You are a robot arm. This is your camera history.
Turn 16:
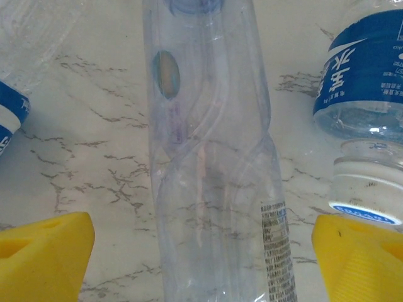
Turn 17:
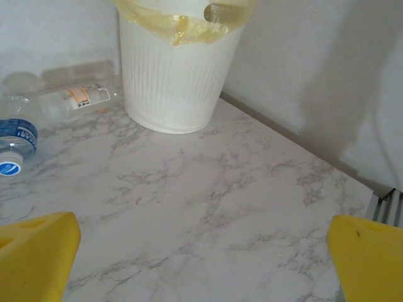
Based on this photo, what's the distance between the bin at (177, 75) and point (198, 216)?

252 millimeters

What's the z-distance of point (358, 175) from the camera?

626 millimeters

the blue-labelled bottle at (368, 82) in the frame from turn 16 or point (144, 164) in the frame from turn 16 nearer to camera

the blue-labelled bottle at (368, 82) in the frame from turn 16

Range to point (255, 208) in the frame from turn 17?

441 millimeters

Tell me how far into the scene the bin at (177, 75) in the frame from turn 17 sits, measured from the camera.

450 millimeters

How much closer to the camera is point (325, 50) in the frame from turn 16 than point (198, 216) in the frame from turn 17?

239 millimeters

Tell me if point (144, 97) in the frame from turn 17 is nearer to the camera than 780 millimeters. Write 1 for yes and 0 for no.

1

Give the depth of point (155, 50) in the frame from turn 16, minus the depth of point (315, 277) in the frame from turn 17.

-217 millimeters

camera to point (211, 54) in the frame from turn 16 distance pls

152 millimeters

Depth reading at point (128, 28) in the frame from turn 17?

422 millimeters

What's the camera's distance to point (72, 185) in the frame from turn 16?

128 millimeters

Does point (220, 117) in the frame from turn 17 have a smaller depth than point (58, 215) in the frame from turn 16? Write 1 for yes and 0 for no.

0

